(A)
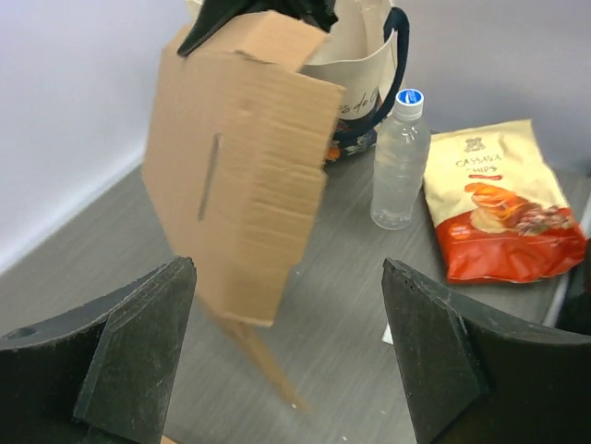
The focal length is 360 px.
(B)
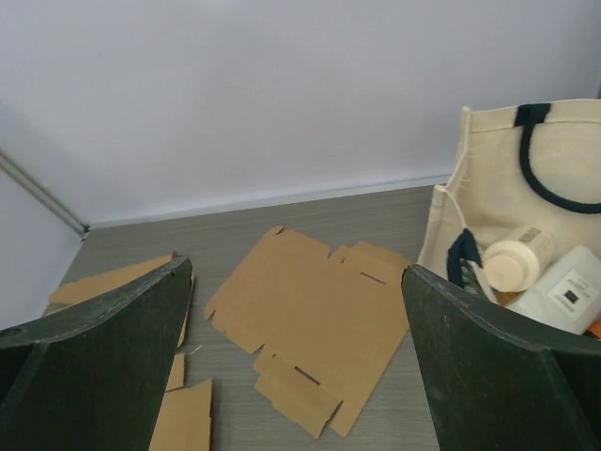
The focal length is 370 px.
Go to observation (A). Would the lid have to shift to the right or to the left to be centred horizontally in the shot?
left
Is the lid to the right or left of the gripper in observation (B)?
right
